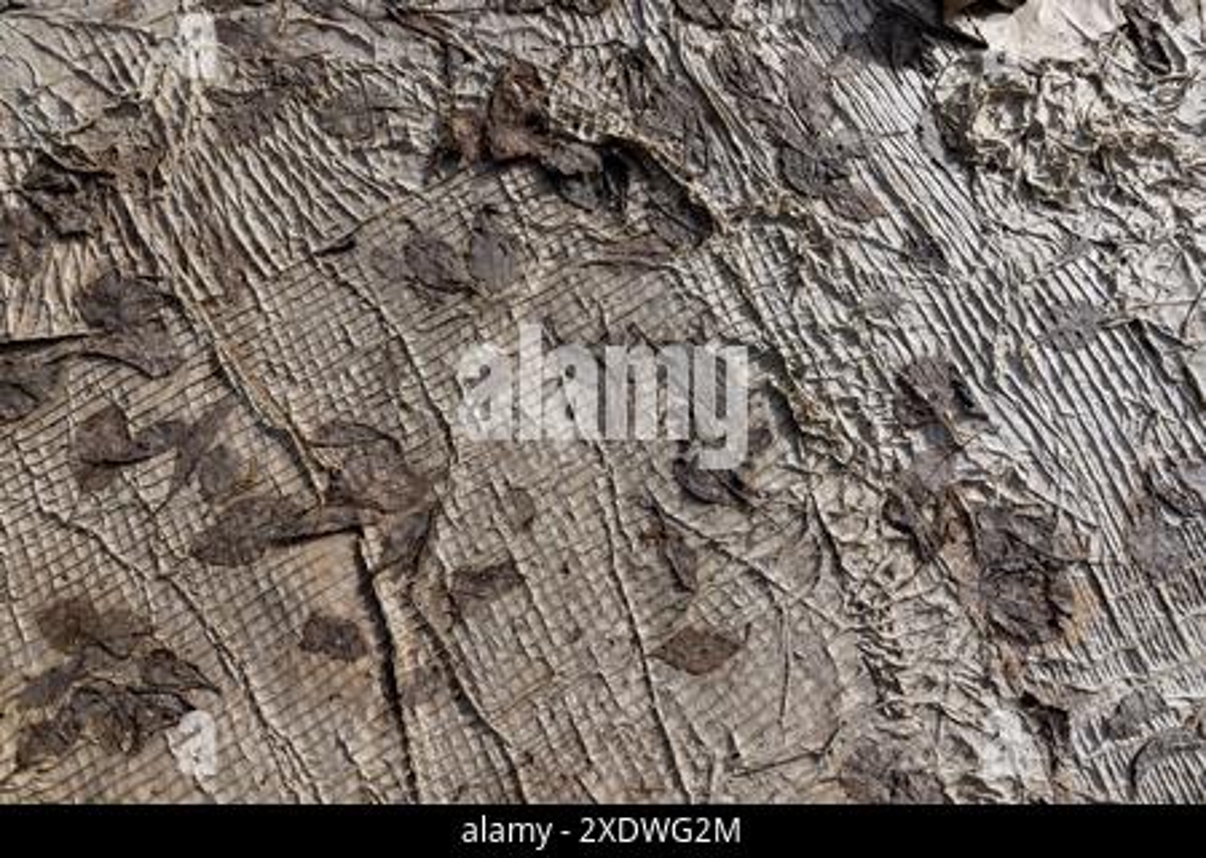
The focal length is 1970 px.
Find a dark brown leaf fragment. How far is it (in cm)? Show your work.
Position in the image: (698, 650)
Opposite edges: (655, 652), (741, 647)
Size in the image = sqrt((741 - 655)^2 + (652 - 647)^2) = 86 px
Real size: about 5.0 cm
Distance from the camera = focal length * real size / size in the image = 1970 * 5.0 / 86 = 114.5 cm
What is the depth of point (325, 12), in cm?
122.0
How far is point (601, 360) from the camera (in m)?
1.182
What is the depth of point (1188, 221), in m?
1.213
